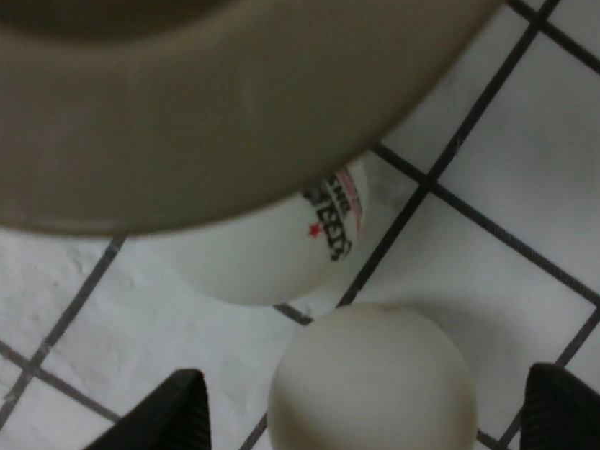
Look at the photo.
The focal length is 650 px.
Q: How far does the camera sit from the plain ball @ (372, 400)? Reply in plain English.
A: Somewhere near 4.5 inches.
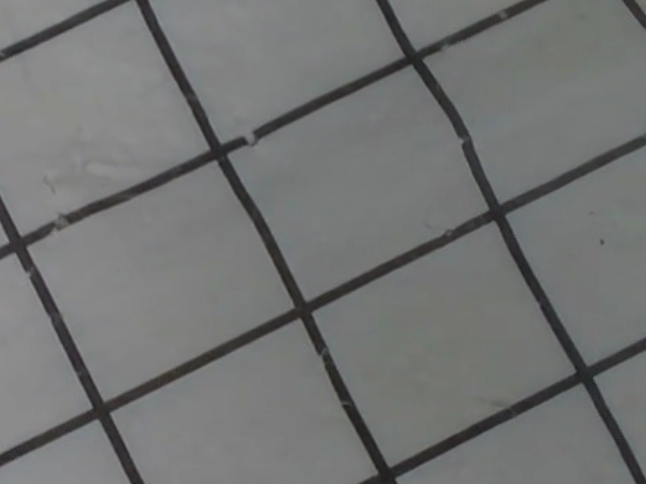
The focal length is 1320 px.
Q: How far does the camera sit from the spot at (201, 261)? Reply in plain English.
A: Somewhere near 10.9 inches.
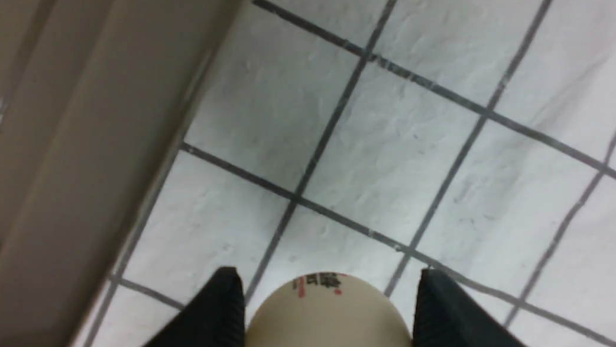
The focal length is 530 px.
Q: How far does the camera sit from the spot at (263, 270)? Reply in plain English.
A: Somewhere near 6.4 inches.
